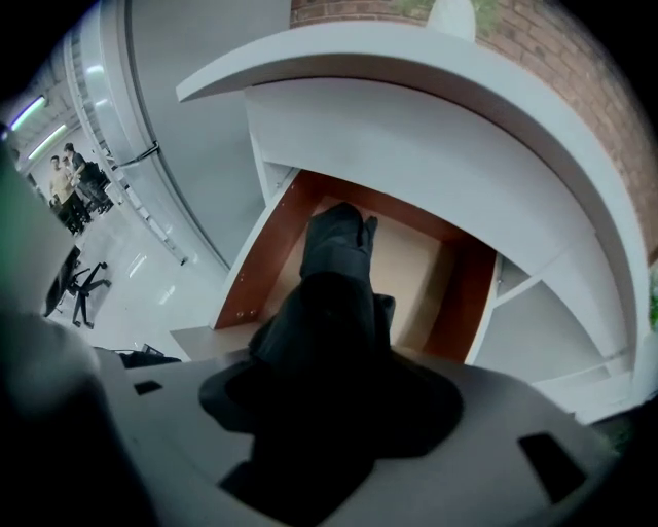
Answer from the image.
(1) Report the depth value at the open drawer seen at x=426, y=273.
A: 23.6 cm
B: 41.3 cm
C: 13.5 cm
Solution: A
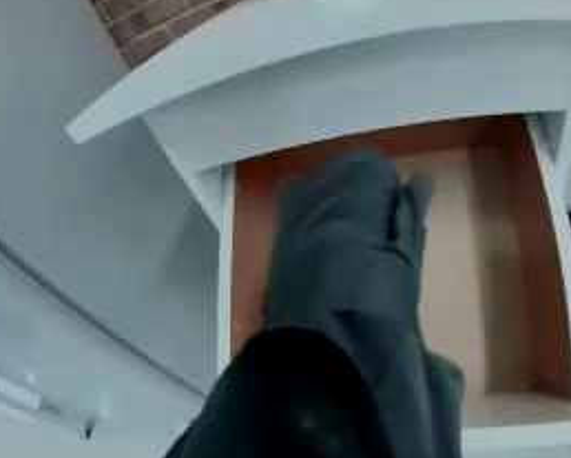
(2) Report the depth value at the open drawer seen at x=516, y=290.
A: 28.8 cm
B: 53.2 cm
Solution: A
